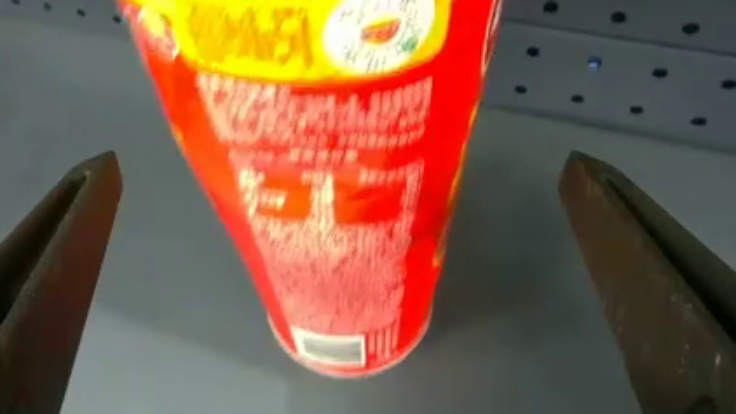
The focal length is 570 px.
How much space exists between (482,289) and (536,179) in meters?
0.060

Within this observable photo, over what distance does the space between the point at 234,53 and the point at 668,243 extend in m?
0.075

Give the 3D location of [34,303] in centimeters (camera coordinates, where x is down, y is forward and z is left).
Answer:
(1.4, 7.8, 4.8)

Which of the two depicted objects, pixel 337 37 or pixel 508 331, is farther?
pixel 508 331

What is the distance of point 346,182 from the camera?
0.103 meters

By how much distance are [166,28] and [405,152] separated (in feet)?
0.145

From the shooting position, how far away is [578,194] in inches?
4.82

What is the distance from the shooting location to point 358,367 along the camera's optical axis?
0.209 m

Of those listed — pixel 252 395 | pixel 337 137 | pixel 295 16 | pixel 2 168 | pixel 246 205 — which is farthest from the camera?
pixel 2 168

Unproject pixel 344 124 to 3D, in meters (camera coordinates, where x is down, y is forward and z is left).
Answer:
(-0.013, 0.088, 0.004)

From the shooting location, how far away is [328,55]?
74 millimetres

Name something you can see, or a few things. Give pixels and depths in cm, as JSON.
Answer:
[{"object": "shelf", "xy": [156, 400], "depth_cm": 21.2}, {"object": "red can", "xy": [321, 227], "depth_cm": 11.6}]

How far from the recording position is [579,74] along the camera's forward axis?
0.259m

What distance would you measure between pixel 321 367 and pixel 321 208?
0.118m

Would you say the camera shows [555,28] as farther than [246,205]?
Yes

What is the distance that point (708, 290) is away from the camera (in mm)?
92

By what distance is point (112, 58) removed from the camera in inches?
12.16

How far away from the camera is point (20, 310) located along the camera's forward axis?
0.076 m
